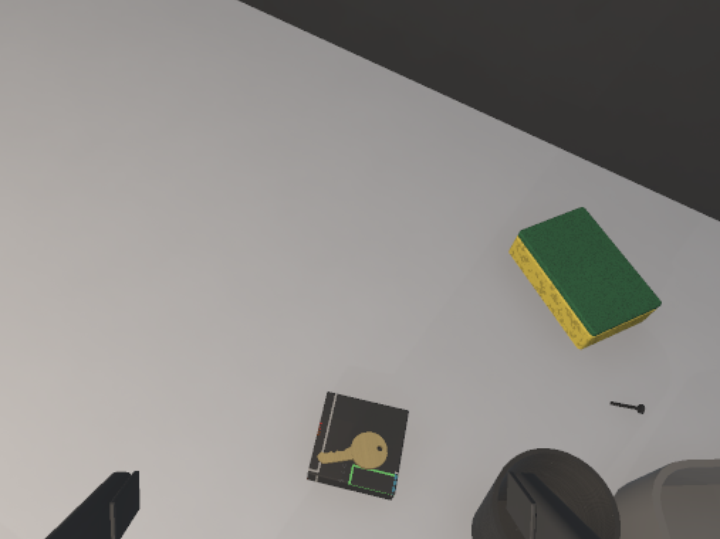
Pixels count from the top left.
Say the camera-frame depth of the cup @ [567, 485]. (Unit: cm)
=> From the lens, the cup @ [567, 485] is about 37.9 cm away.
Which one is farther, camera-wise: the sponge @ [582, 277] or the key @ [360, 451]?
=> When the sponge @ [582, 277] and the key @ [360, 451] are compared by camera distance, the farther is the sponge.
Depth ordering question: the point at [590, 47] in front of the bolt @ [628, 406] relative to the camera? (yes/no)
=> No
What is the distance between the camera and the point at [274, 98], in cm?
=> From the lens, the point at [274, 98] is about 61.7 cm away.
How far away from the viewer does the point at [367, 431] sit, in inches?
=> The point at [367, 431] lies at roughly 16.7 in from the camera.
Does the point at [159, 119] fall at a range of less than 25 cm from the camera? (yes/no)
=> No
